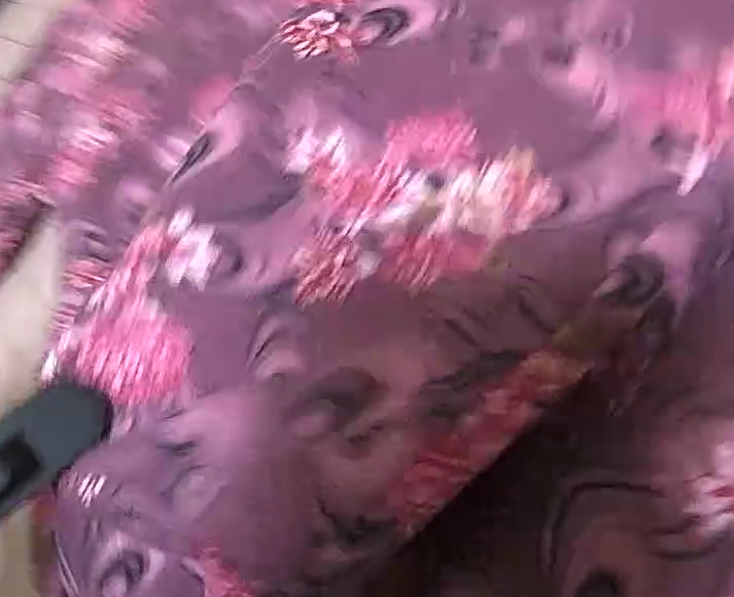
distance from camera to the spot at pixel (252,148)? -> Roughly 0.184 m from the viewpoint.
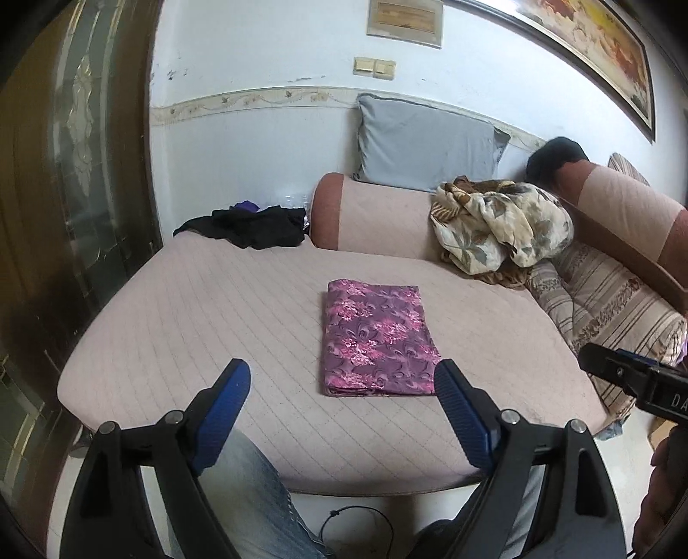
distance from camera to the spot at pixel (481,211)? -> Roughly 0.747 m from the viewpoint.
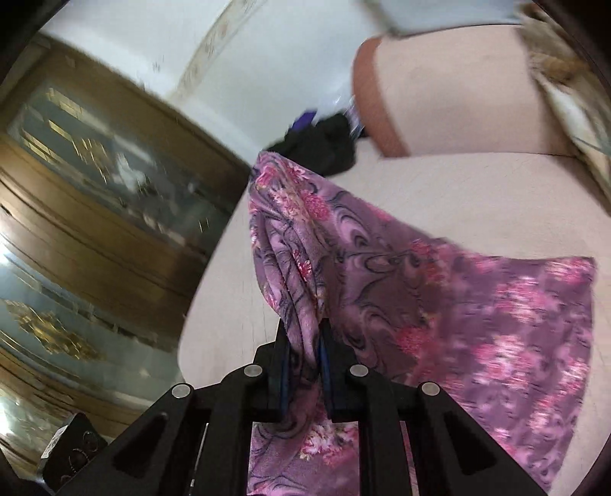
distance from camera to the spot at pixel (135,366)? -> Roughly 0.928 m from the viewpoint.
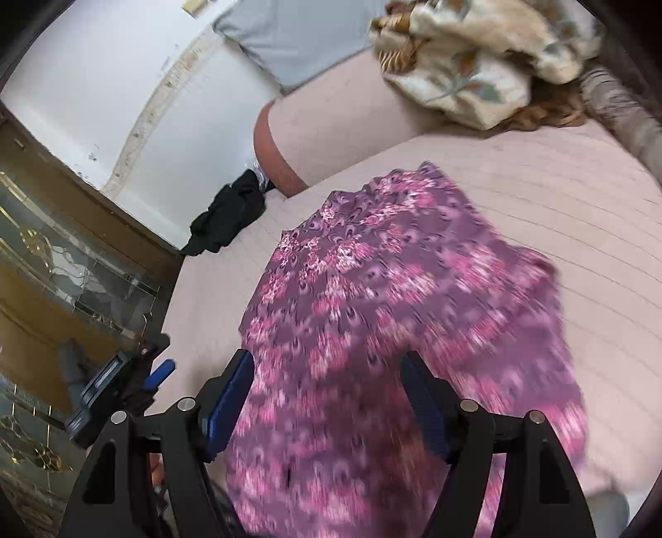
distance from camera to the spot at pixel (236,365)? -> Roughly 0.098 m from the viewpoint.
